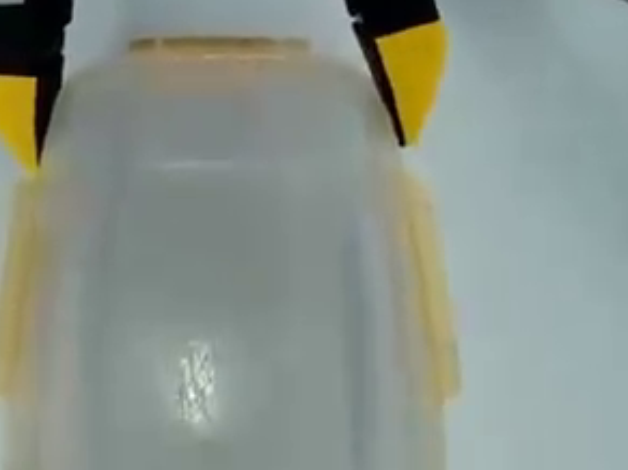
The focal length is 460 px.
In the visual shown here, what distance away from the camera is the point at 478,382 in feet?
0.61

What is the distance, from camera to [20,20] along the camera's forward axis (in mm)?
95

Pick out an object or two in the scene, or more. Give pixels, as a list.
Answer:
- container [216, 358]

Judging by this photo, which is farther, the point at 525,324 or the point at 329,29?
the point at 329,29

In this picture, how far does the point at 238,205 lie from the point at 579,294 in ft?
0.61

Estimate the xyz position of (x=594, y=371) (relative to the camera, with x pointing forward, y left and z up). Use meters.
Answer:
(0.204, -0.153, -0.060)

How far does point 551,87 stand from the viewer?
12.29 inches

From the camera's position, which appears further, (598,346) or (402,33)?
(598,346)

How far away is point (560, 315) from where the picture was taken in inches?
8.39

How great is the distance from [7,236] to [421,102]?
179 mm

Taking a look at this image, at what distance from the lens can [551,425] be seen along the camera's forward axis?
18.4 cm

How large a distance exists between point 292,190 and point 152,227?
5.7 centimetres

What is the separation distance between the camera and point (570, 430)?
0.19 m

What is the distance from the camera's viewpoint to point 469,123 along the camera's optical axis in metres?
0.26

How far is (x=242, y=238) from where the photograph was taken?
17.3 cm

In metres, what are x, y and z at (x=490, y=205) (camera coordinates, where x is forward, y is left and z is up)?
(0.234, -0.095, 0.019)

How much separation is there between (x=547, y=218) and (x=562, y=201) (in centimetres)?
2.4

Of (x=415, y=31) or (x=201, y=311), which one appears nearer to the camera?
(x=415, y=31)
